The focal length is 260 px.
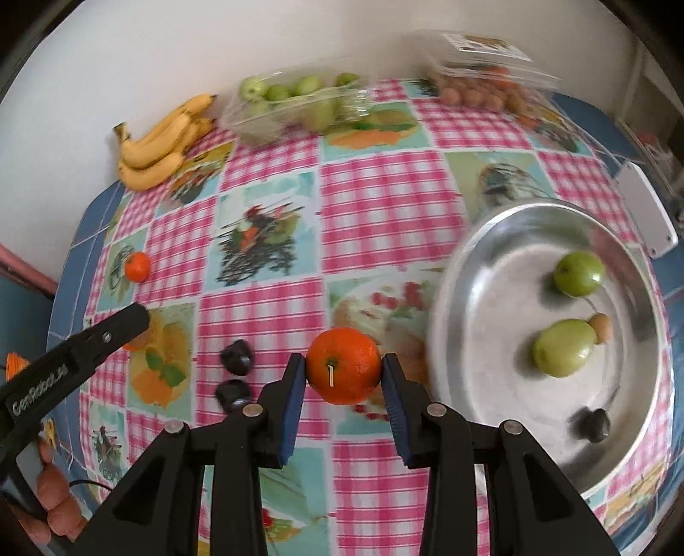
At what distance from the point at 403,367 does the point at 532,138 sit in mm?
294

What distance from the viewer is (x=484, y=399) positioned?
0.479 feet

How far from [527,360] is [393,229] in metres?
0.144

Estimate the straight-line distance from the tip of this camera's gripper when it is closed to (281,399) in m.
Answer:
0.050

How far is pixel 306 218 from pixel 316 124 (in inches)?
4.86

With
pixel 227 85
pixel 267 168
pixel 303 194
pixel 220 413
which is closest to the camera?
pixel 220 413

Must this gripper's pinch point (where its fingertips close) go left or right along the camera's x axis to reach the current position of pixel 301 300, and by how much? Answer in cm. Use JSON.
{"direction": "left", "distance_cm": 3.1}

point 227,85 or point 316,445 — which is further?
point 227,85

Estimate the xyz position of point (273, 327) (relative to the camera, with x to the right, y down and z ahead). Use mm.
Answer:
(-51, 26, 195)

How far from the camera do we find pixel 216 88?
0.283 meters

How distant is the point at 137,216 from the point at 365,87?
1.201 feet

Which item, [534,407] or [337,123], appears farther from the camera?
[337,123]

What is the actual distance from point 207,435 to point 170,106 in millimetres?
482

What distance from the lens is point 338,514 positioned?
0.137 m

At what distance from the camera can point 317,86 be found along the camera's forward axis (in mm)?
263

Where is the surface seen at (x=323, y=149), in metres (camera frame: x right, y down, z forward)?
(-0.018, -0.153, 0.249)

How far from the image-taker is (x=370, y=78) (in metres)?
0.210

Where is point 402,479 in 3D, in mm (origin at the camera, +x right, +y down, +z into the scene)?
(41, 124, 140)

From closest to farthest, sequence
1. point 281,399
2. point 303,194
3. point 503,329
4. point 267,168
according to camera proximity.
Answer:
point 281,399 < point 503,329 < point 303,194 < point 267,168

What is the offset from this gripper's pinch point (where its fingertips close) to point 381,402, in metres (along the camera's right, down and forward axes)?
(0.026, 0.035, 0.033)

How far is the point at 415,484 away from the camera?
0.447 ft

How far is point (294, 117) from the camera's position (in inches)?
9.18

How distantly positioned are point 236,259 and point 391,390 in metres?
0.188

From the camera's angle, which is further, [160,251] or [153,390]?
[160,251]

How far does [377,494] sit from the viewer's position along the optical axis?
0.139 metres

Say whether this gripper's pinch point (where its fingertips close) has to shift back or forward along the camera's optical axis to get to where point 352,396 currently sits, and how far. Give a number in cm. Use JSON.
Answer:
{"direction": "back", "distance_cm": 2.2}

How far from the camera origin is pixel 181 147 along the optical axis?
0.990 ft
